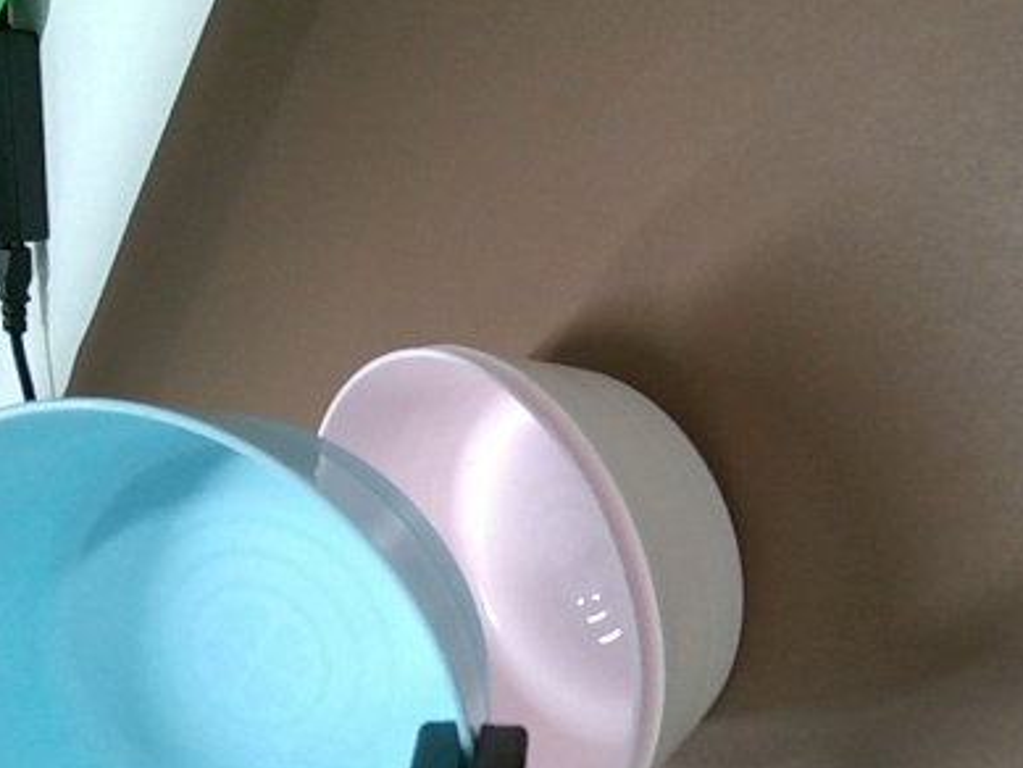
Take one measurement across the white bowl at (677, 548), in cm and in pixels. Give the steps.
Actual size ≈ 9.9 cm
Edges: (458, 349), (680, 746)
Size in pixels = √((680 - 458)² + (746 - 349)²) = 455 px
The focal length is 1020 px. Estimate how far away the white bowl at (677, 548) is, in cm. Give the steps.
Depth = focal length · actual size / size in pixels = 1020 · 9.9 / 455 = 22.2 cm
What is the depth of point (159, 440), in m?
0.187
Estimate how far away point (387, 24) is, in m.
0.308
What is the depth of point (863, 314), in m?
0.209
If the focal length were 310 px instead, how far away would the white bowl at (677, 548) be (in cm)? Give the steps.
Depth = focal length · actual size / size in pixels = 310 · 9.9 / 455 = 6.7 cm
